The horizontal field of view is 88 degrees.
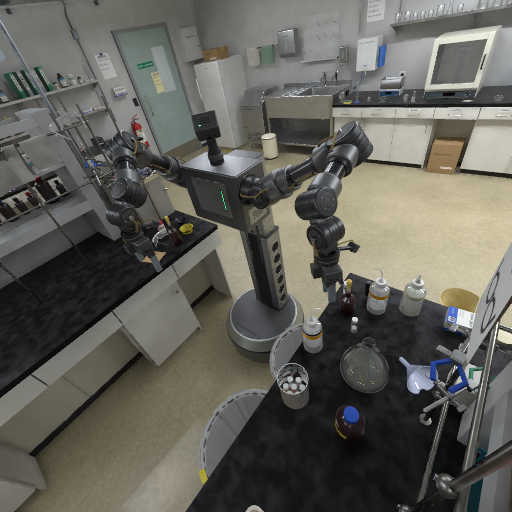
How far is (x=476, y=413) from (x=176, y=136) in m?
5.761

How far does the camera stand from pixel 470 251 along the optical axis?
230.2 cm

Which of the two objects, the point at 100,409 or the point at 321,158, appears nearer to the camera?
the point at 321,158

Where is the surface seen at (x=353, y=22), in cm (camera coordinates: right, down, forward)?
(128.4, -307.5, 349.8)

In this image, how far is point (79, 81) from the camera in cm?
362.8

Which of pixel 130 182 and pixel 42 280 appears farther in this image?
pixel 42 280

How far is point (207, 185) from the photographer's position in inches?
45.23

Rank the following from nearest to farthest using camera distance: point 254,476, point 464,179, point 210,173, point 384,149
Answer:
point 254,476 → point 210,173 → point 464,179 → point 384,149

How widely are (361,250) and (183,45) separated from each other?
4810 millimetres

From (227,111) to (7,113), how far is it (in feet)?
10.226

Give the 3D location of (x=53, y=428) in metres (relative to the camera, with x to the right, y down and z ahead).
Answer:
(-1.291, 1.100, 1.693)

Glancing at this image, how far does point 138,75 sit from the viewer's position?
4348 mm

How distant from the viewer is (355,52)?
12.068ft

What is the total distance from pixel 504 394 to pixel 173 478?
161.2 centimetres

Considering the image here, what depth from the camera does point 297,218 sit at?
10.253 ft

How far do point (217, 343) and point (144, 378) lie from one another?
567 mm

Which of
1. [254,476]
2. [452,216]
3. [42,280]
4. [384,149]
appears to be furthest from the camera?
[384,149]

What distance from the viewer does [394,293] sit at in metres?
1.152

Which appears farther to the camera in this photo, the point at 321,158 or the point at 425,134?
the point at 425,134

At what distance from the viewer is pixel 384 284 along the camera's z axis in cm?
99.2

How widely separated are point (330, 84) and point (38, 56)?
4005 millimetres

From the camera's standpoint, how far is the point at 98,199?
67.53 inches

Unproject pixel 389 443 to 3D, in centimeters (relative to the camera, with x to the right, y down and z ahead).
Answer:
(38.6, 54.2, 76.8)
